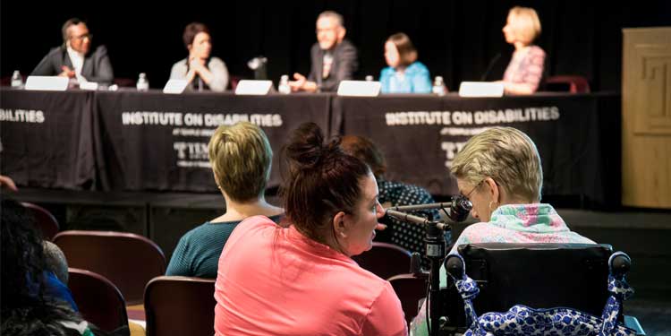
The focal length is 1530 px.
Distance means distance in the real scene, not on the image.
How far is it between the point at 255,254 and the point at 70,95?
6.83 metres

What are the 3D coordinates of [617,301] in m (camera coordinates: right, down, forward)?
(0.60, 0.28, 3.24)

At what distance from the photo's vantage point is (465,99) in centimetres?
873

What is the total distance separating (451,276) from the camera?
336cm

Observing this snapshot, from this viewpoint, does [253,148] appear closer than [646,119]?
Yes

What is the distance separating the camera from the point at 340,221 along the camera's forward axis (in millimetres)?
2940

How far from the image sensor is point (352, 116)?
9.08 meters

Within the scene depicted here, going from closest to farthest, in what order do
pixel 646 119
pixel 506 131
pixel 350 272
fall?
pixel 350 272
pixel 506 131
pixel 646 119

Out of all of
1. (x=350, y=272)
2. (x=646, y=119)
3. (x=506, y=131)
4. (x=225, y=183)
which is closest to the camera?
(x=350, y=272)

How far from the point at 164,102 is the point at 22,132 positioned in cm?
108

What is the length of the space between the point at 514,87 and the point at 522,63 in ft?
1.26

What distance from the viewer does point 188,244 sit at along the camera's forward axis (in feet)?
14.7

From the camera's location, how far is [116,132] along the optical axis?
31.6 ft

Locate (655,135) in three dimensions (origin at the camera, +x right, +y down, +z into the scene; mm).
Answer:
(1789, -180, 8542)

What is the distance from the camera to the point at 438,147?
886cm

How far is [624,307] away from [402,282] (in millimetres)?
3235

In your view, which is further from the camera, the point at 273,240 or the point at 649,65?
the point at 649,65

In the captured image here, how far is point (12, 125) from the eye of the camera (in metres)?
9.94

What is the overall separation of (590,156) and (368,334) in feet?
19.5

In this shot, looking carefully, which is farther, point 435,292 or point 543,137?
point 543,137

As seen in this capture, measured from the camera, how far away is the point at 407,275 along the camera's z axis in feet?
14.8

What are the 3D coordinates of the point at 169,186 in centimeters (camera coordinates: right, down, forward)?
(-104, 12, 956)

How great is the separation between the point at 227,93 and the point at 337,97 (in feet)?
2.37
